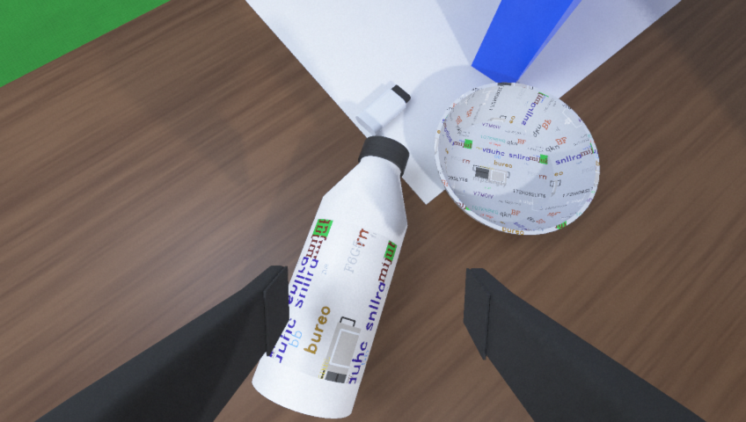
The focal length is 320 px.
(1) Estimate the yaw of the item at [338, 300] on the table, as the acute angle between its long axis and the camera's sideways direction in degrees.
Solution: approx. 72 degrees
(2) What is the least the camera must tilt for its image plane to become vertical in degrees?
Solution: approx. 74 degrees
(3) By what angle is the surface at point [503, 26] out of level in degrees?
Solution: approx. 90 degrees
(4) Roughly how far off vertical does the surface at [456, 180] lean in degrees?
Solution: approx. 90 degrees
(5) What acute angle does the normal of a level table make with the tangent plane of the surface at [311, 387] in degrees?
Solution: approx. 80 degrees
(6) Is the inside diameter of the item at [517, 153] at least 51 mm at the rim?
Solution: yes
